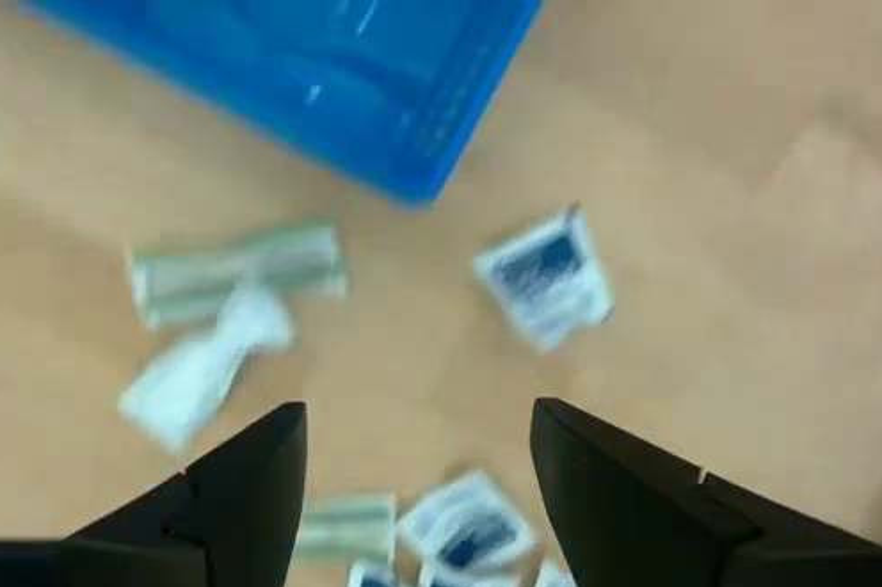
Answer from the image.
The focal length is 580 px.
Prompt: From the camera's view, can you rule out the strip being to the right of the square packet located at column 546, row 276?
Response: Yes

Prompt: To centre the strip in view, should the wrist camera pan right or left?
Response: Left

